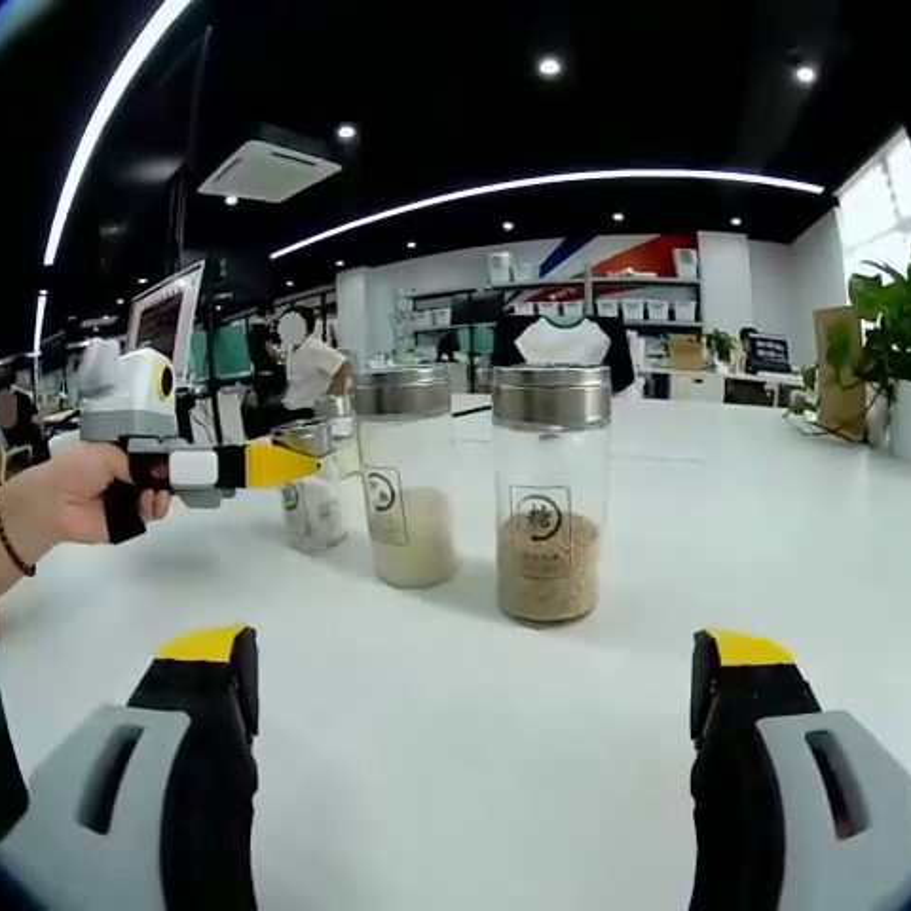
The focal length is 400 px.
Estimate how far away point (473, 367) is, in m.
4.266
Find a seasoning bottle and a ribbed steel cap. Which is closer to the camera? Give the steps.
Seasoning bottle: pixel (316, 522), depth ≈ 25.9 cm
Ribbed steel cap: pixel (536, 397), depth ≈ 15.6 cm
Comparison: 15.6 < 25.9
Closer: ribbed steel cap
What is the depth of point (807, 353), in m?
3.467
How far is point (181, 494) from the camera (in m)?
0.198
